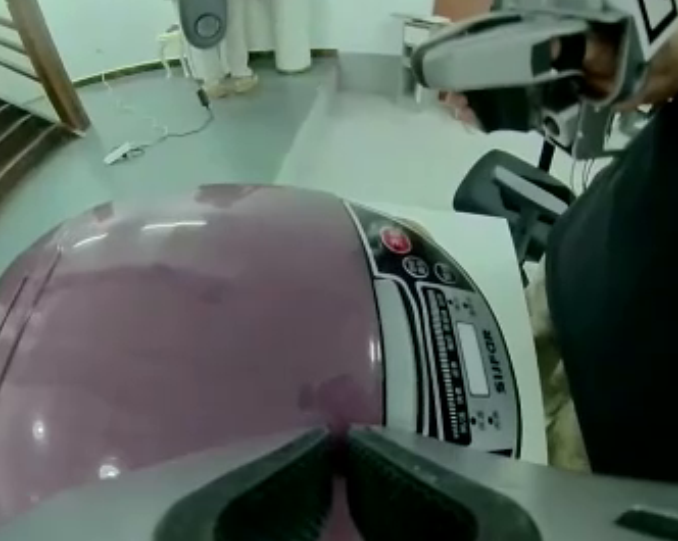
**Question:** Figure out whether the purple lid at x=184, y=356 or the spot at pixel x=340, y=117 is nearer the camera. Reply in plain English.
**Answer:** Of the spot at pixel x=340, y=117 and the purple lid at x=184, y=356, nearest the camera position is the purple lid at x=184, y=356.

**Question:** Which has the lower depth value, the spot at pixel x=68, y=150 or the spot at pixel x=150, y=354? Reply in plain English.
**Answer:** Of the spot at pixel x=68, y=150 and the spot at pixel x=150, y=354, the lower depth value goes to the spot at pixel x=150, y=354.

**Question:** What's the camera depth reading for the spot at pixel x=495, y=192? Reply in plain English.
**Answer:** The range from the camera to the spot at pixel x=495, y=192 is 1045 mm.

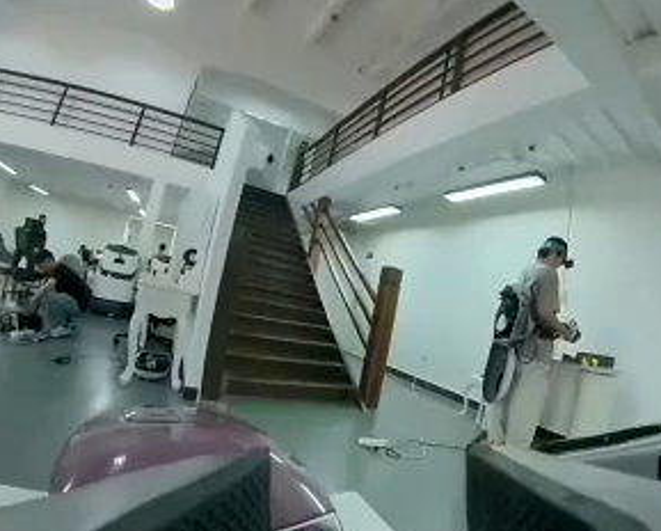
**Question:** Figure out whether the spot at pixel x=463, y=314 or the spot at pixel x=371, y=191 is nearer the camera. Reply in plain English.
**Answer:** Of the spot at pixel x=371, y=191 and the spot at pixel x=463, y=314, nearest the camera position is the spot at pixel x=463, y=314.

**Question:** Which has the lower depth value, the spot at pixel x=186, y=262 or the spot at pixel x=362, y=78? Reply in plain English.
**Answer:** Of the spot at pixel x=186, y=262 and the spot at pixel x=362, y=78, the lower depth value goes to the spot at pixel x=186, y=262.

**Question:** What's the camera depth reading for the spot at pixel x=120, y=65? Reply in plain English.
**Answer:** The range from the camera to the spot at pixel x=120, y=65 is 5616 mm.

